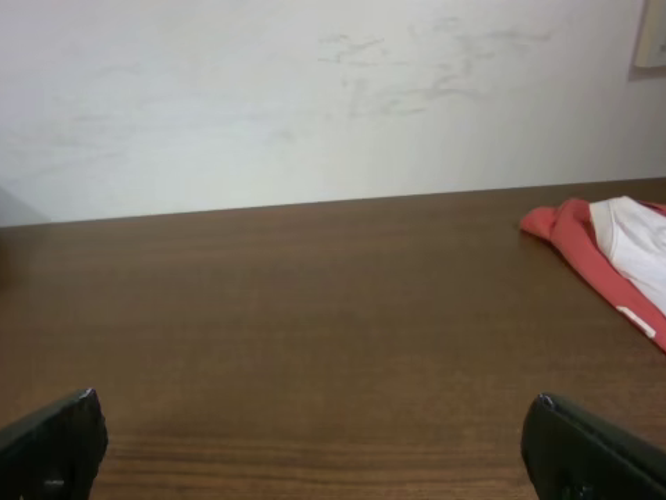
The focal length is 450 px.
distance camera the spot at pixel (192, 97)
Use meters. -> 0.571 m.
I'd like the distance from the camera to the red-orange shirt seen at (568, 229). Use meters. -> 0.456 m.
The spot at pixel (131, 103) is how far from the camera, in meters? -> 0.576 m.
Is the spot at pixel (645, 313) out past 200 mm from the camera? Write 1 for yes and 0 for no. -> 1
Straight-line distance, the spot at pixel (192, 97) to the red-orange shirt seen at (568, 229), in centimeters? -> 46.6 cm.
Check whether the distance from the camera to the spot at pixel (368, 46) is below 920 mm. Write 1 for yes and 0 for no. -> 1
